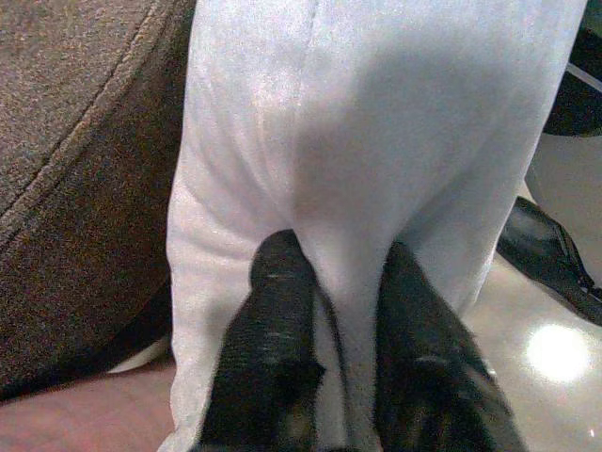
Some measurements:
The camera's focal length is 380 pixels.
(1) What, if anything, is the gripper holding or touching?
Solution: A pale, light grey cloth
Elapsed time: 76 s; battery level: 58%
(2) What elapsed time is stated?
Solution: The stated elapsed time is 76 seconds.
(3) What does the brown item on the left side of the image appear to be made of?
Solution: It appears to be made of a textured woven fabric.
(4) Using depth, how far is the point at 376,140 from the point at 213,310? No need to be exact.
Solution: Around 8 centimetres.
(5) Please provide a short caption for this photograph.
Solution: Gripper pinching pale fabric
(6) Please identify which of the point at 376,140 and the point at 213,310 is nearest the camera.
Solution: The point at 376,140 is closer.
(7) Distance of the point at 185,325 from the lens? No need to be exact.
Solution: Maybe 14 centimetres.
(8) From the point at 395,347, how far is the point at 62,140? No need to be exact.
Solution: Looks like 15 centimetres.
